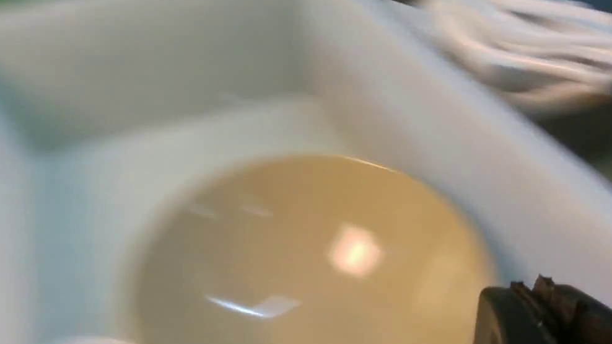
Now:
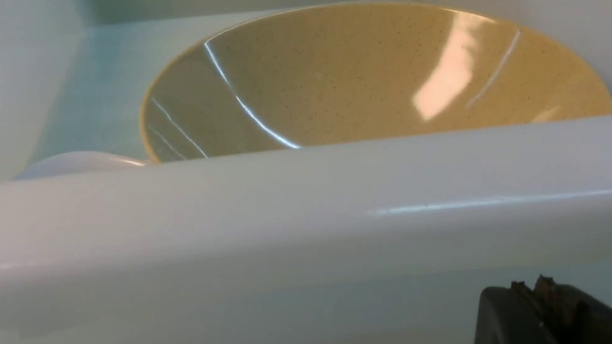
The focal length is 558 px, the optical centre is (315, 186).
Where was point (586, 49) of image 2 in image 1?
[474, 194]
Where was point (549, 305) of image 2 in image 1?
on the gripper
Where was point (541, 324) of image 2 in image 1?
on the gripper
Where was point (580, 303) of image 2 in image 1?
on the gripper
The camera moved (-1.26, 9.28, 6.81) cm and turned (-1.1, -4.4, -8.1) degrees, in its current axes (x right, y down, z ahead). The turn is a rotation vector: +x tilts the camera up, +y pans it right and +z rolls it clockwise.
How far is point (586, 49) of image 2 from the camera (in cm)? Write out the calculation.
In image 1: (474, 194)
Lens distortion: small
Corrected for the turn = (474, 194) rotated by (1.1, 4.4, 8.1) degrees = (519, 209)
Disparity in y = 209 - 49 = 160 px
Pixels from centre = 209 - 186 = 23 px
Depth = (focal length · move down - pixels from centre · move ahead) / disparity = (558 · 9.28 - 23 · 6.81) / 160 = (5178.24 - 156.63) / 160 = 5021.61 / 160 = 31.4 cm
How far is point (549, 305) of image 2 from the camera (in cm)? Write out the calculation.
In image 1: it moves with the camera, so can't triangulate
Estimated depth ≈ 10.4 cm
